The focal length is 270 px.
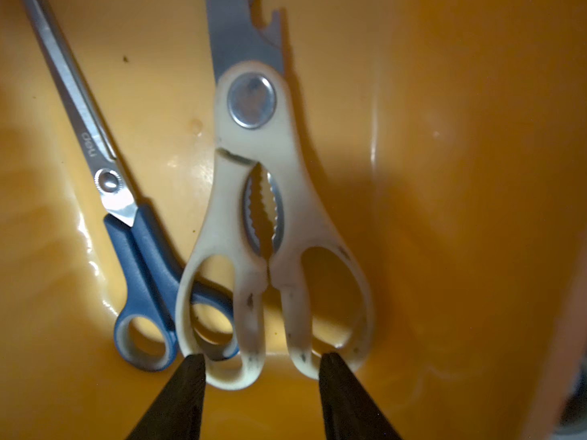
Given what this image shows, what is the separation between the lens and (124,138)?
0.332 feet

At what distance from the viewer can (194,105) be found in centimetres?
9.9

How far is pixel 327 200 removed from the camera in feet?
0.358

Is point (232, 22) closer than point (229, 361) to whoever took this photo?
Yes

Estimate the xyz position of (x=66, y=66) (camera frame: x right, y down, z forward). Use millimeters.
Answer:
(-84, -53, 89)

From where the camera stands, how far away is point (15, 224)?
0.312ft

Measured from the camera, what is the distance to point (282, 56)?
0.289 ft

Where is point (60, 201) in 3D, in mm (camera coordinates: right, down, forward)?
(-105, -8, 109)

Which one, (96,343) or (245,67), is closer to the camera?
(245,67)

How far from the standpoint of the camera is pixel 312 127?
0.100 meters

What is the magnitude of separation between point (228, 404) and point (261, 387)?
0.017m

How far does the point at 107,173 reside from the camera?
10.3cm

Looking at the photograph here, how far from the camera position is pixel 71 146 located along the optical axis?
10.4 cm

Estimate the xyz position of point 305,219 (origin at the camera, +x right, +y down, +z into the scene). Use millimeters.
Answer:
(4, 0, 102)

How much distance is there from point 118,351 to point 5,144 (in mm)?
99

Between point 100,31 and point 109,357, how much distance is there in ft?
0.439

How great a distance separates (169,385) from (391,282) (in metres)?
0.086

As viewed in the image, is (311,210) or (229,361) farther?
(229,361)

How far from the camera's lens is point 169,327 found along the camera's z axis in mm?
123

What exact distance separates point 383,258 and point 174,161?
0.302 ft
